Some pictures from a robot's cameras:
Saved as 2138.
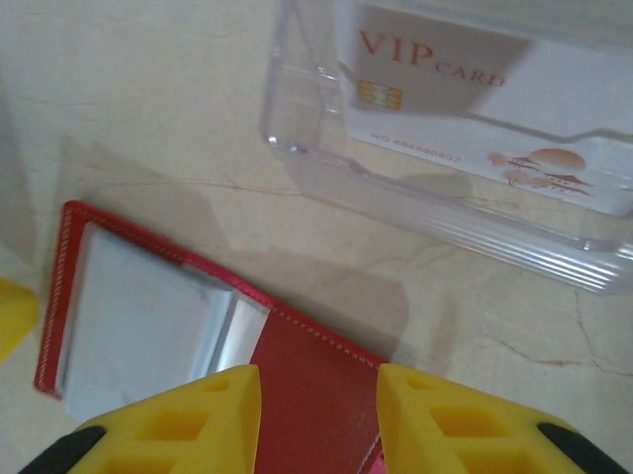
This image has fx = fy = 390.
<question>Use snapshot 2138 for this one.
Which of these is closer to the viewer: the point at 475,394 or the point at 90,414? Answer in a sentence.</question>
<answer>The point at 475,394 sits closer.</answer>
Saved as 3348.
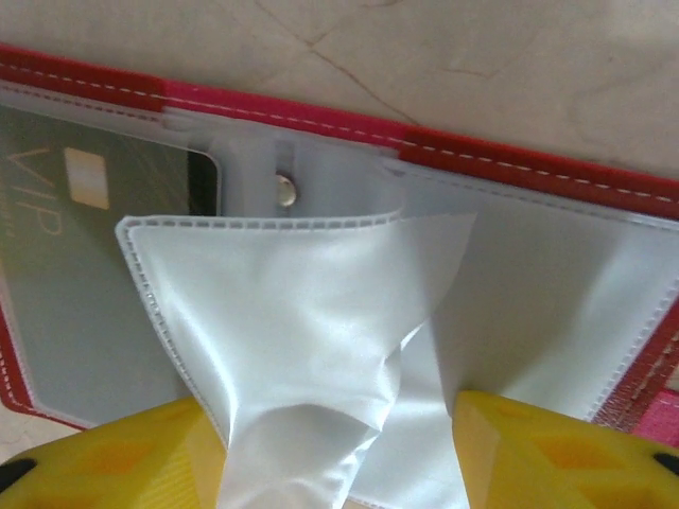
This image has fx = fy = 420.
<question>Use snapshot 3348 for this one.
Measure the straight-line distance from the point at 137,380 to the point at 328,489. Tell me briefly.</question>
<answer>6 cm</answer>
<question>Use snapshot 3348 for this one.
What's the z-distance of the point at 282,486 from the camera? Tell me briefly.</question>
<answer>Roughly 10 cm.</answer>
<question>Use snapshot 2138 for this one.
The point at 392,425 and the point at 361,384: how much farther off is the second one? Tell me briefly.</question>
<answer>6 cm more distance.</answer>
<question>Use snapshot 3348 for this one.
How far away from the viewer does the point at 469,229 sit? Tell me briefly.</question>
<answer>Maybe 7 cm.</answer>
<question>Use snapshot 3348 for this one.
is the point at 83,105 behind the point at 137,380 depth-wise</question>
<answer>No</answer>
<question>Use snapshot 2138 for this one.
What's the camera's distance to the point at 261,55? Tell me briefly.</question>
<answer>13 cm or so.</answer>
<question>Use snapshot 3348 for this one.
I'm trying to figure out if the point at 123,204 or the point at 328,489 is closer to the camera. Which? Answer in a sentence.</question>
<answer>The point at 123,204 sits closer.</answer>
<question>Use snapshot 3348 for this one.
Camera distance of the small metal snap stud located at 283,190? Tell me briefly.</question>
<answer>8 cm from the camera.</answer>
